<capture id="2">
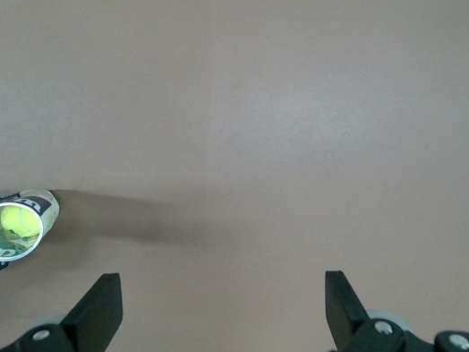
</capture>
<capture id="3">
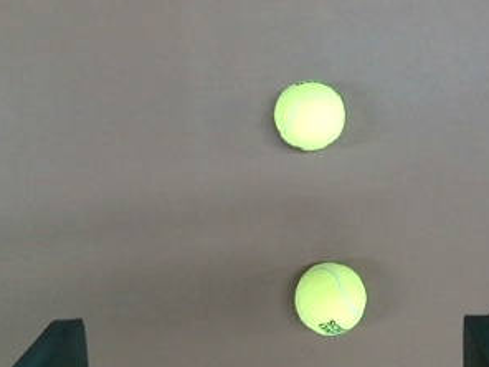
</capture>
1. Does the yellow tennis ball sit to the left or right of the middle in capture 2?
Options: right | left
left
